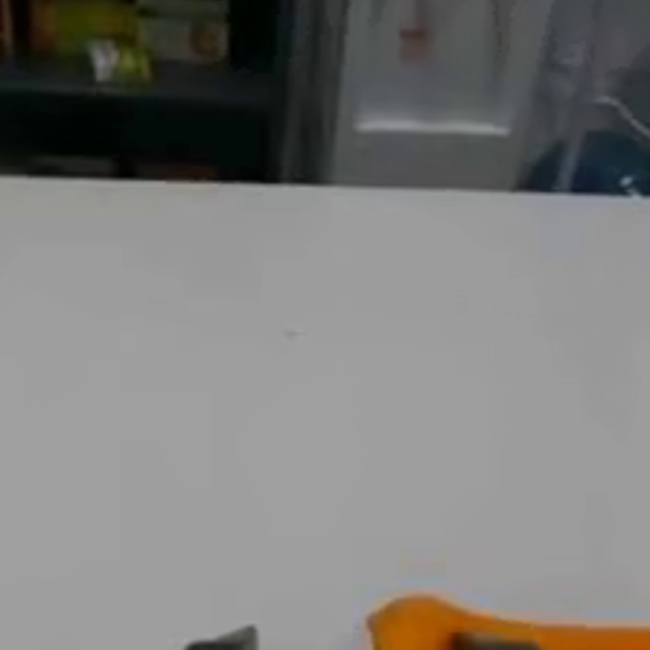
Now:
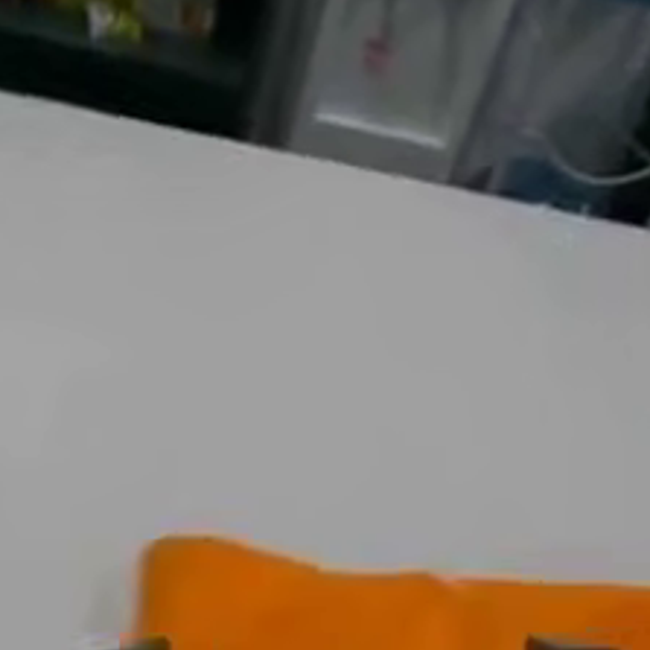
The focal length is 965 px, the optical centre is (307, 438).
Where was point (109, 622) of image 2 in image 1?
out of view
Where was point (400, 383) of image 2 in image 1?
[608, 555]
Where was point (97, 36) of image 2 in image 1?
[102, 80]
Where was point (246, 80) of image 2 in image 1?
[272, 98]
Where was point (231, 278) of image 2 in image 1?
[296, 409]
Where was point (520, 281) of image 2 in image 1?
out of view
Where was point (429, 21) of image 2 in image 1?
out of view
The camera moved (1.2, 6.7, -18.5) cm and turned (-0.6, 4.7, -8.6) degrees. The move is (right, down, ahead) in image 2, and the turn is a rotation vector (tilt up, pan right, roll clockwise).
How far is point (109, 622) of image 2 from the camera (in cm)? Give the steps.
Match in image 1: out of view, so can't triangulate
Estimated depth ≈ 31.6 cm
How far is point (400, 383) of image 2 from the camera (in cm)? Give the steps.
Match in image 1: (608, 555)
Lens distortion: small
With the camera's turn undone = (608, 555) rotated by (0.6, -4.7, 8.6) degrees = (504, 579)
Disparity in y = 579 − 383 = 196 px
Pixels from centre = 579 − 438 = 141 px
Depth = (focal length × move down − pixels from centre × move ahead) / disparity = (965 × 6.7 − 141 × (-18.5)) / 196 = (6465.5 − (-2608.5)) / 196 = 9074 / 196 = 46.3 cm
